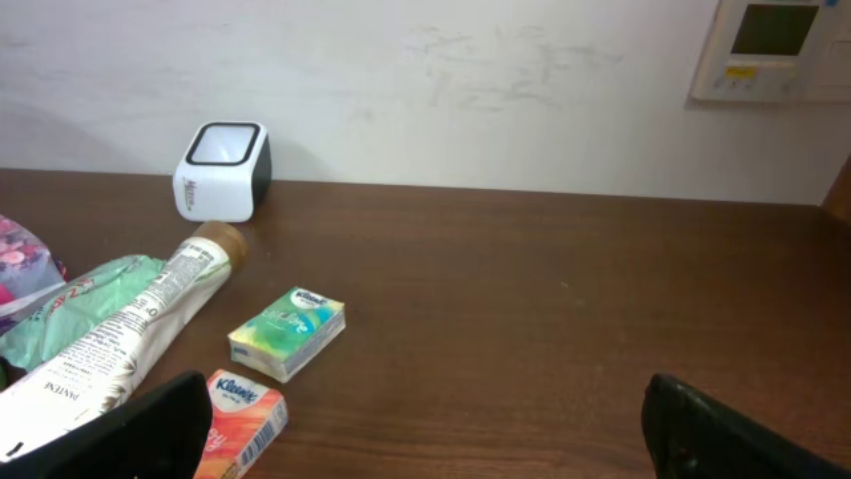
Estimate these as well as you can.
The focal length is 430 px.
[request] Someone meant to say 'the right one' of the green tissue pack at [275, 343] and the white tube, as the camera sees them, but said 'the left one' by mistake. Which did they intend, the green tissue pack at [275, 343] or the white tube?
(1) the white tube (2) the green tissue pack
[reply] (2) the green tissue pack
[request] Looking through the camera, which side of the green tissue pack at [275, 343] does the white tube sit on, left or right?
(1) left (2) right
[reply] (1) left
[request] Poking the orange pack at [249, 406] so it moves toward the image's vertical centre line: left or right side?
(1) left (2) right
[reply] (1) left
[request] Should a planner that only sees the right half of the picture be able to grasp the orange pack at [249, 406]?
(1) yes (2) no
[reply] (2) no
